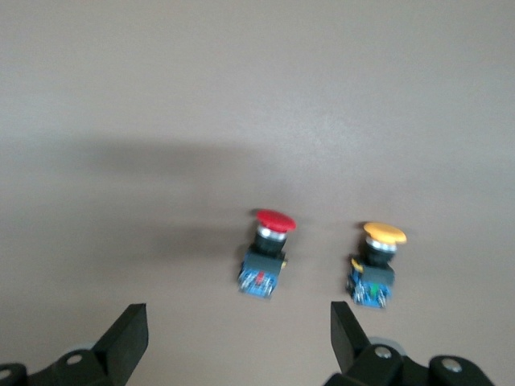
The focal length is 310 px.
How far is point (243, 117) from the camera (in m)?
0.290
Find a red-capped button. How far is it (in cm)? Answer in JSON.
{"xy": [272, 220], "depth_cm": 28.1}
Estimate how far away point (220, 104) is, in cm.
28.7
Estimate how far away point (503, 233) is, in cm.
32.1
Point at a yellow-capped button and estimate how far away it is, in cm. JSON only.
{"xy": [385, 233], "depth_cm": 28.6}
